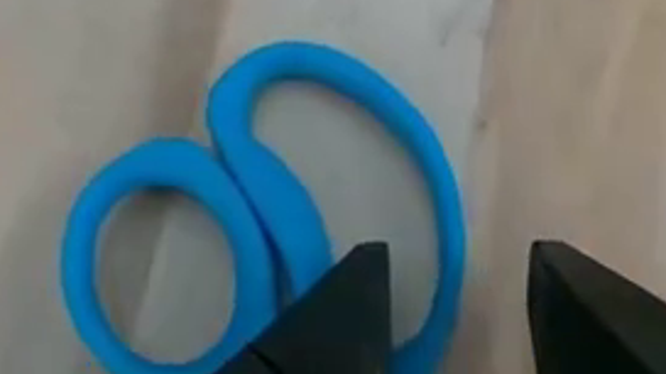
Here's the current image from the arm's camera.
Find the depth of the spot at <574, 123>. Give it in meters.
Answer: 0.119 m
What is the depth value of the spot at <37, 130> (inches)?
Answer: 4.9 in
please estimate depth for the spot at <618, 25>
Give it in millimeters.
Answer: 124 mm
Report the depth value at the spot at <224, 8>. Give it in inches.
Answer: 5.1 in
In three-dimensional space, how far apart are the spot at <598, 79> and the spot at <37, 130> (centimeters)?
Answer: 8.6 cm
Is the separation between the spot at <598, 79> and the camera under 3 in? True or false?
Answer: false
